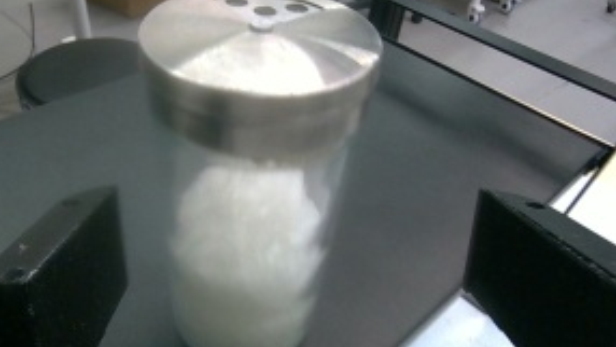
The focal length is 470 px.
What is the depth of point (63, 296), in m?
0.074
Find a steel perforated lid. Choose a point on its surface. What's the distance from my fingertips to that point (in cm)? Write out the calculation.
Where the fingertips would meet: at (290, 230), depth: about 11.4 cm
Steel perforated lid: at (261, 52), depth: about 8.6 cm
Ahead = object depth - fingertip depth = 8.6 - 11.4 = -2.8 cm
Right of the fingertips: about -0.7 cm
Down from the fingertips: about -3.4 cm
Straight-line distance = sqrt(ahead^2 + right^2 + down^2) = sqrt((-2.8)^2 + (-0.7)^2 + (-3.4)^2) = 4.5 cm
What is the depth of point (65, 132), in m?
0.224
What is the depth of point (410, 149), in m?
0.229
